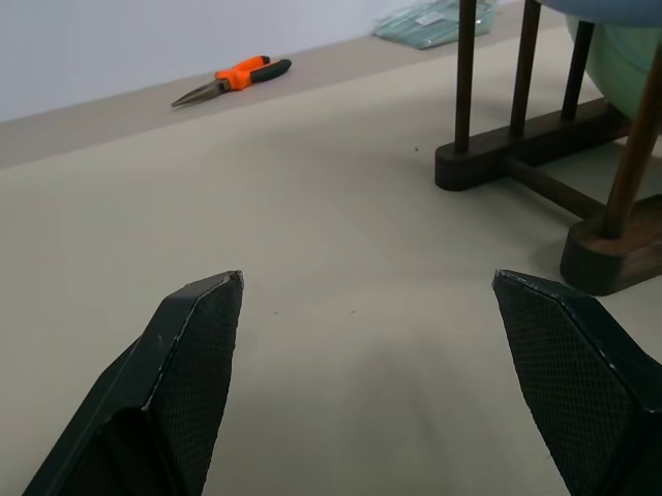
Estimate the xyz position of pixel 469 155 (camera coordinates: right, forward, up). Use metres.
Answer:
(0.076, 0.224, 0.052)

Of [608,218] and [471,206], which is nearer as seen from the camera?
[608,218]

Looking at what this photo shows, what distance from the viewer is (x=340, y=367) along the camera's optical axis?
132 mm

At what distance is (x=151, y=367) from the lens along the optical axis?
62 mm

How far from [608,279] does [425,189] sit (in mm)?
104

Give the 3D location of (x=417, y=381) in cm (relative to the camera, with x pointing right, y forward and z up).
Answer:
(2.7, 12.7, -4.1)

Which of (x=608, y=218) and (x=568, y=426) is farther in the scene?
(x=608, y=218)

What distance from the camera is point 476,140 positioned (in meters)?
0.237

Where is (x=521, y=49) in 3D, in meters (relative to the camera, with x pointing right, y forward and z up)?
(0.101, 0.215, 0.107)

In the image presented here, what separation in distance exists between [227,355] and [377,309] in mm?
75

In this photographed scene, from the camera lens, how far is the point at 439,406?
11.9 cm

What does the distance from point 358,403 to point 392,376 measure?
0.014 meters

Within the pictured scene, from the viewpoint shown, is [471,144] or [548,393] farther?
[471,144]

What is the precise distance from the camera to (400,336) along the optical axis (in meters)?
0.141

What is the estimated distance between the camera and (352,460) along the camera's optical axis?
4.26 inches

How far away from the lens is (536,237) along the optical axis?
0.602 ft

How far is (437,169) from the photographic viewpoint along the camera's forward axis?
233 mm

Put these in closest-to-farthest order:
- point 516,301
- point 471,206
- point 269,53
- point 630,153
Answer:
point 516,301
point 630,153
point 471,206
point 269,53

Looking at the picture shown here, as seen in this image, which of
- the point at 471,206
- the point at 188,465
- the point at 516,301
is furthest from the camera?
the point at 471,206

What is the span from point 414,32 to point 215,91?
0.280 metres

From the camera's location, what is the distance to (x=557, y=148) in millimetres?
241

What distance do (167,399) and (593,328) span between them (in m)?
0.070

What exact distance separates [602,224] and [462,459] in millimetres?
107
